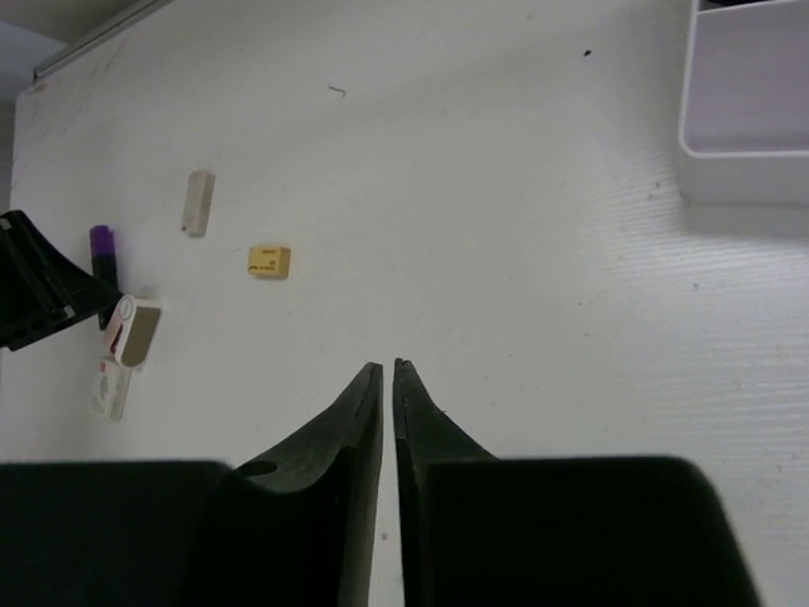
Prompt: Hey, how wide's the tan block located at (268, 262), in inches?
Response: 1.0 inches.

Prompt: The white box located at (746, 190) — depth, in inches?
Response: 9.0 inches.

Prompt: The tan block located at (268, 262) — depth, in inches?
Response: 15.1 inches.

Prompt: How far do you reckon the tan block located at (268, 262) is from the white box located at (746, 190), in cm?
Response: 30.6 centimeters.

